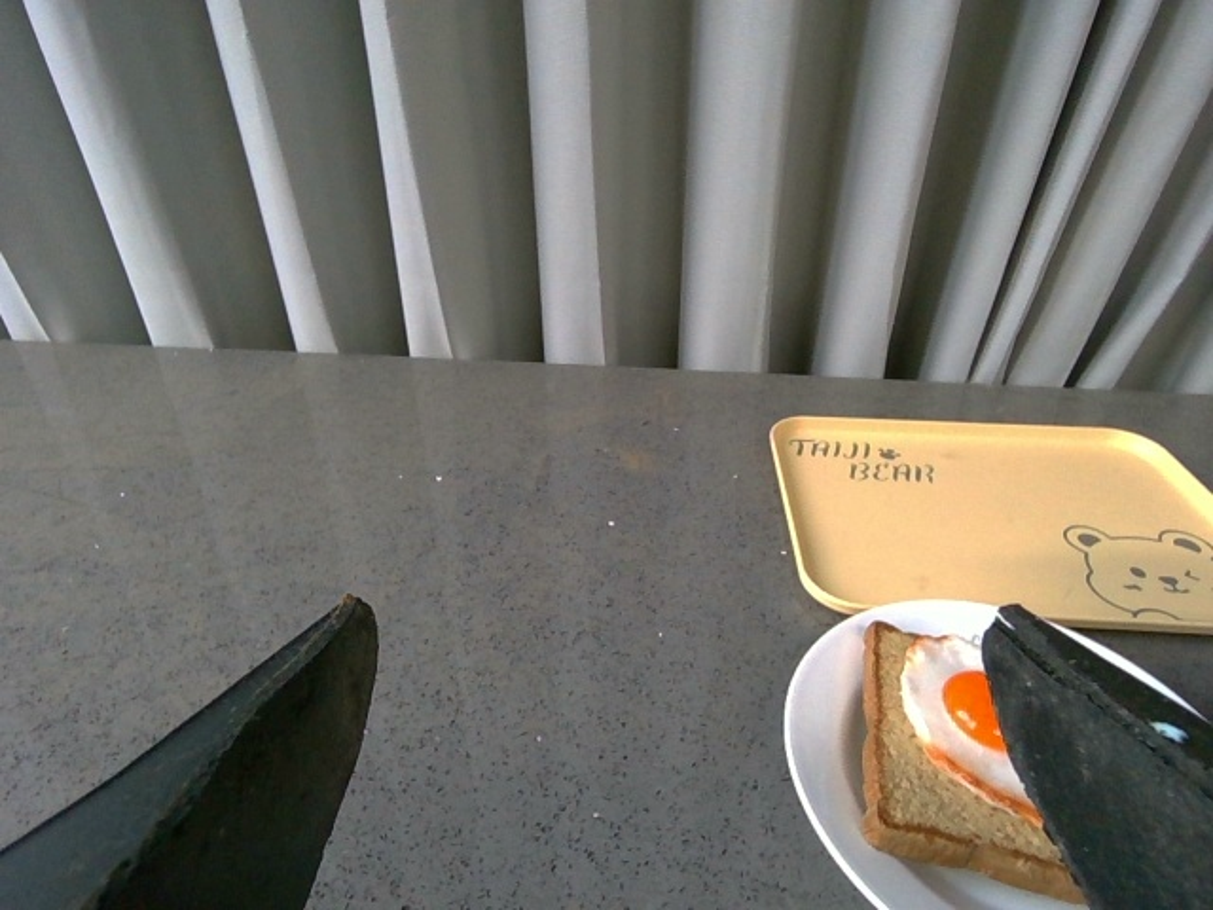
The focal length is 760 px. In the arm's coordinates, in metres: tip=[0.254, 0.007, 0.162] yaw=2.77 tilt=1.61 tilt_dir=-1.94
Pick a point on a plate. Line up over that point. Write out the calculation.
Plate: pixel (823, 711)
Spot straight below the gripper: below the image
Offset right in the image: about 0.099 m
Offset up in the image: about 0.177 m
Image right, in the arm's axes = (cos(yaw), sin(yaw)) = (cos(2.77), sin(2.77)) = (-0.932, 0.363)
Image up, in the arm's axes = (-sin(yaw), cos(yaw)) = (-0.363, -0.932)
Move = offset right * image right + offset up * image up = 0.099 * (-0.932, 0.363) + 0.177 * (-0.363, -0.932) = (-0.157, -0.129) m
Goal = tip + move = (0.254, 0.007) + (-0.157, -0.129) = (0.097, -0.122) m
Length of the move = sqrt((-0.157)^2 + (-0.129)^2) = 0.203 m
Lined up already (within 0.02 m)? 0.203 >= 0.02, so no
